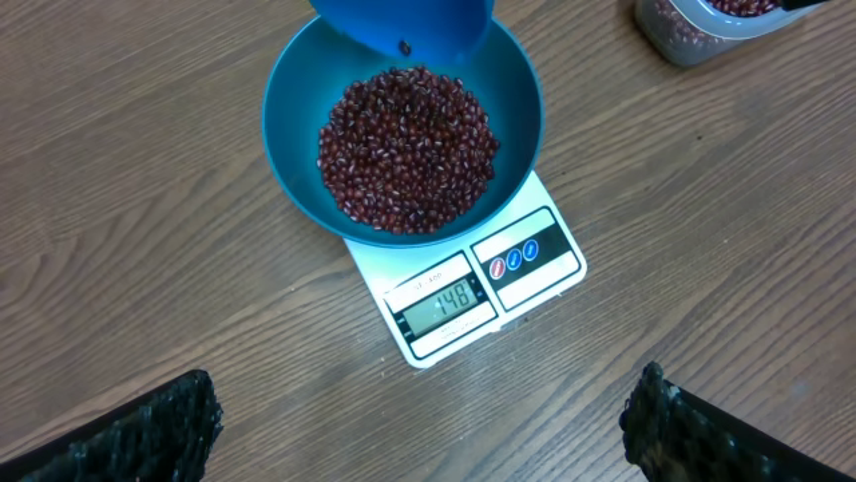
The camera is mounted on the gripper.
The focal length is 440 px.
move to the blue bowl at (325,60) in tool frame ... 7.1 cm to the left / 5.3 cm up / 24.9 cm forward
the white scale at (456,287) lateral side vs the fingertips ... Right
axial distance tip to the white scale ... 20.3 cm
